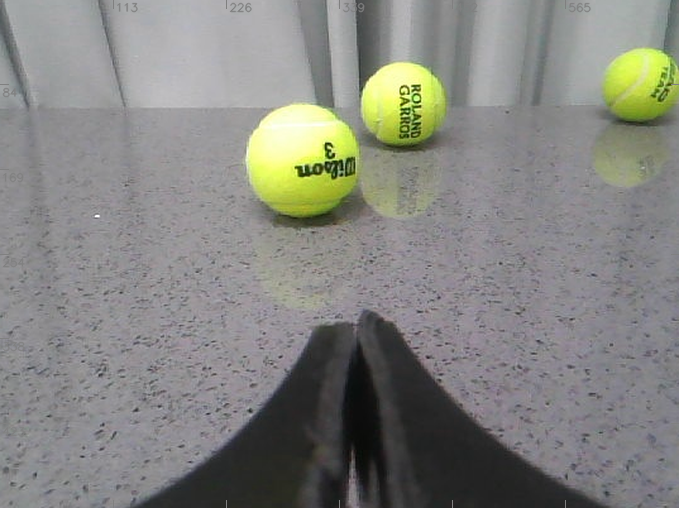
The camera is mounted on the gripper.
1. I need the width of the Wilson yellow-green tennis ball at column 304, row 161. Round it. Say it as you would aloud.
seven centimetres
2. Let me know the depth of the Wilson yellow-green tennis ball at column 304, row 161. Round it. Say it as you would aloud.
thirty-five centimetres
